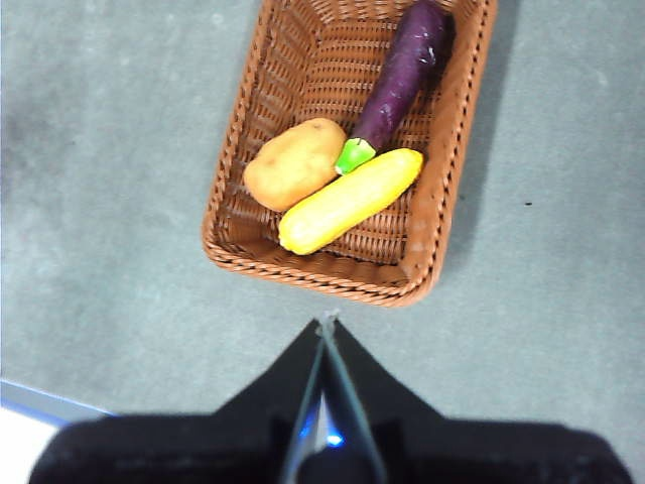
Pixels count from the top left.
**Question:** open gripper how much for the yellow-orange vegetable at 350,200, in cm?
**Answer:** 3.9

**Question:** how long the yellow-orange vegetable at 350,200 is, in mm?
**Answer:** 135

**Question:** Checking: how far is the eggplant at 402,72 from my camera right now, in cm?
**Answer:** 36.2

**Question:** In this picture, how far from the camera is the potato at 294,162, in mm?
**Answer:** 352

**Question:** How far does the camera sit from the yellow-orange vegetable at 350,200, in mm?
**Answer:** 357

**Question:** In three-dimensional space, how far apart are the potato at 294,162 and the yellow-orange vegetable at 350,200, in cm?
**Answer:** 5.2

